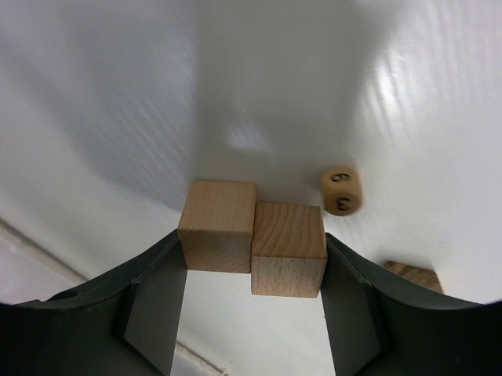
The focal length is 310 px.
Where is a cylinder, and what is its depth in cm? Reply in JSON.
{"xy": [342, 193], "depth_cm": 12.1}
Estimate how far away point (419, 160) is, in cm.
12.3
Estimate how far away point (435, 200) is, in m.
0.136
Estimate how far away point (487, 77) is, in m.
0.099
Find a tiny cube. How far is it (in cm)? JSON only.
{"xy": [288, 248], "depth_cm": 12.0}
